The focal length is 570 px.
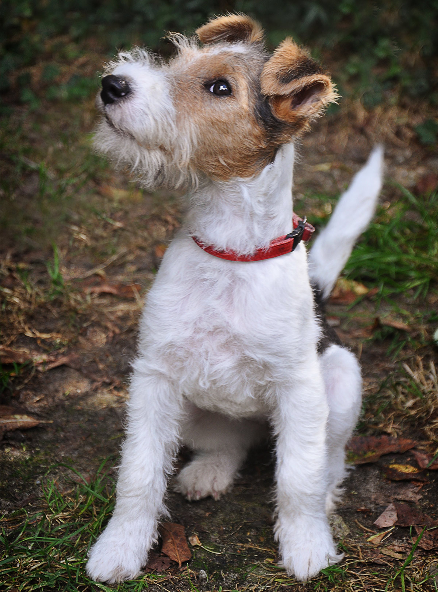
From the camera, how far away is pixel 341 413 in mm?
3232

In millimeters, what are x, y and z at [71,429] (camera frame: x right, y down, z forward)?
(-965, 870, 3701)

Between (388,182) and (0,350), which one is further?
(388,182)

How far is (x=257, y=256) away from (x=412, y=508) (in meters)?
1.77

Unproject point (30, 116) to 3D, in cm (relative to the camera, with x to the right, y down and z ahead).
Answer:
(-227, -216, 682)

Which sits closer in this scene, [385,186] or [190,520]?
[190,520]

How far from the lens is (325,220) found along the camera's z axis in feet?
18.2

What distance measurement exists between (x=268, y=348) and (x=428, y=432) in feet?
5.30

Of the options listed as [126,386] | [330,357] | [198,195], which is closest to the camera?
[198,195]

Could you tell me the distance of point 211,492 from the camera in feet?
11.1

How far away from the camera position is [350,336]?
4707 millimetres

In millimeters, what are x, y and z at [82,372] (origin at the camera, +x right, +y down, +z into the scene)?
(-1015, 564, 4207)

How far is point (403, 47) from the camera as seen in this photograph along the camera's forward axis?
705cm

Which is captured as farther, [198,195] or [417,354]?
[417,354]

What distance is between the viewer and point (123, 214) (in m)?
5.87

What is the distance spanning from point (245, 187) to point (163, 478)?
61.6 inches

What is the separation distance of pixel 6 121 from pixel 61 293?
108 inches

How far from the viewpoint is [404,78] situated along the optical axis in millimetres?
7062

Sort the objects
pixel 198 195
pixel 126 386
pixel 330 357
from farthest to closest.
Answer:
pixel 126 386 > pixel 330 357 > pixel 198 195

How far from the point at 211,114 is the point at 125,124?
15.5 inches

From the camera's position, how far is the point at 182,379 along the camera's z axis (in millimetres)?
2887

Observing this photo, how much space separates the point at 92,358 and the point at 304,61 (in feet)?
8.86

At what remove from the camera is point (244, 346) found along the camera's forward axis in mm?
2781
